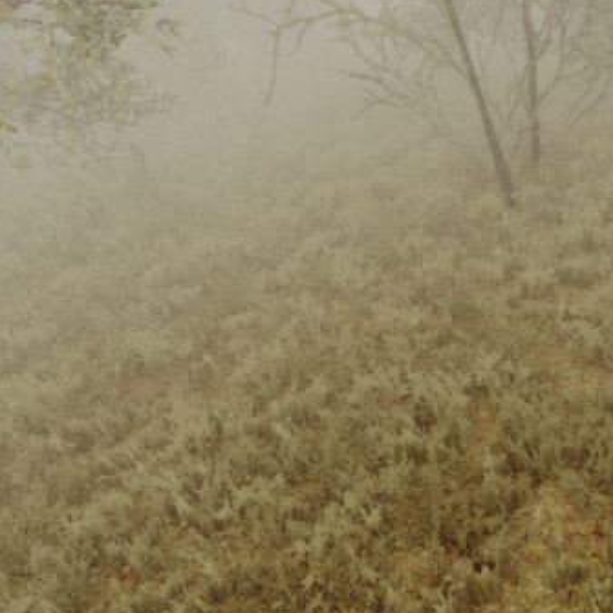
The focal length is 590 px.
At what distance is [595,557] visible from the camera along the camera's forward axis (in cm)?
386

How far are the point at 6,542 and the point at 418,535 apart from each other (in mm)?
2995

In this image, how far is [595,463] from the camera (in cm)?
420

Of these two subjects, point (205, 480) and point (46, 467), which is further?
point (46, 467)

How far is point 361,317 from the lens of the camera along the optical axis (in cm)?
694

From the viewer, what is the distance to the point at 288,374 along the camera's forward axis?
629 centimetres

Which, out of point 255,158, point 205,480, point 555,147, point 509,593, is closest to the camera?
point 509,593

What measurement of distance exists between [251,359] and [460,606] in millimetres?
2760

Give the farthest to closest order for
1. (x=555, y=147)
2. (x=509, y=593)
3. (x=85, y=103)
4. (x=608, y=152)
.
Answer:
(x=85, y=103), (x=555, y=147), (x=608, y=152), (x=509, y=593)

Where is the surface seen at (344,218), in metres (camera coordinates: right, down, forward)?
(0.59, -1.35, 8.78)

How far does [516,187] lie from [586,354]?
382cm

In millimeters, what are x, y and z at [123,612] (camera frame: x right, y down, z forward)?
(-1131, 1929, 4458)

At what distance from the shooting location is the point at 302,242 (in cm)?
864

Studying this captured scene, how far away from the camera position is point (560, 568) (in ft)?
12.2

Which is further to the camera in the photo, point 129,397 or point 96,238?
point 96,238

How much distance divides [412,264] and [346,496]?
369 centimetres

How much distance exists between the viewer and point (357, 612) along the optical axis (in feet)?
13.6

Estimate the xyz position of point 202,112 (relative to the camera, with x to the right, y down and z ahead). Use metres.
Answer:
(-2.84, -5.42, 16.25)

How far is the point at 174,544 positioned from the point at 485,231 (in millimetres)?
5071

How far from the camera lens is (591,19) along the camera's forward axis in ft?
21.0

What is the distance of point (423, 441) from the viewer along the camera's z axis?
477cm

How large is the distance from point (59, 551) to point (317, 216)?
218 inches
